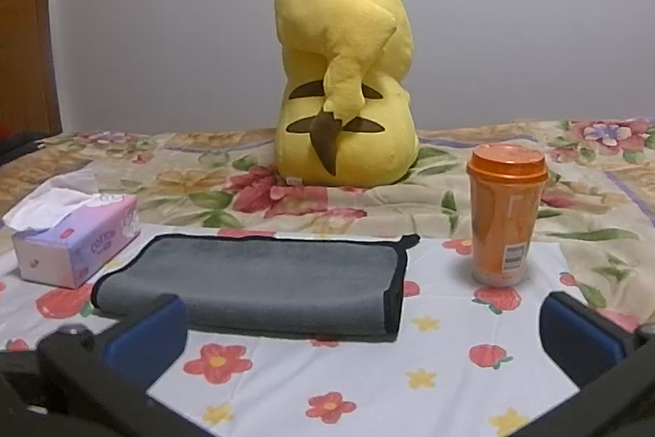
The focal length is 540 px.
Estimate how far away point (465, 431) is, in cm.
34.1
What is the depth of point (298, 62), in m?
0.881
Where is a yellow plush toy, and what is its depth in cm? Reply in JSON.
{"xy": [345, 130], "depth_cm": 84.1}
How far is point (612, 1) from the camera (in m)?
1.717
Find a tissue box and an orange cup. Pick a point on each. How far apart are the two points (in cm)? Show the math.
Tissue box: at (76, 247), depth ≈ 51.7 cm
Orange cup: at (509, 175), depth ≈ 49.9 cm
Gap across the image ≈ 45.9 cm
Depth gap = 51.7 - 49.9 = 1.8 cm
Total distance = sqrt(gap across the image^2 + depth gap^2) = sqrt(45.9^2 + 1.8^2) = 45.9 cm
